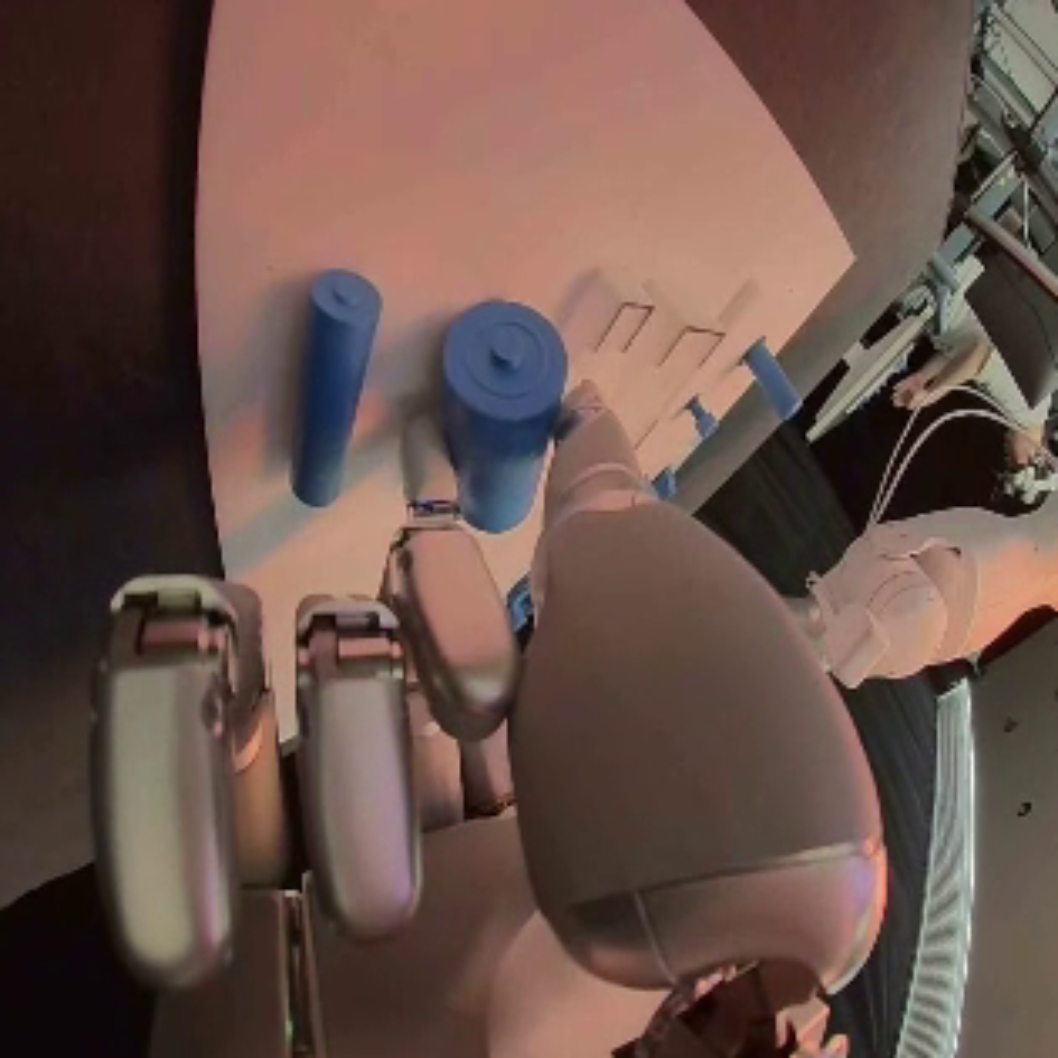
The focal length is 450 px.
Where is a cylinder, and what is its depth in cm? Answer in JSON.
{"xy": [344, 314], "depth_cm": 7.4}
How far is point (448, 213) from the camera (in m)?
0.09
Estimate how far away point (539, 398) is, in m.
0.11
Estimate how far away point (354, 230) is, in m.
0.08
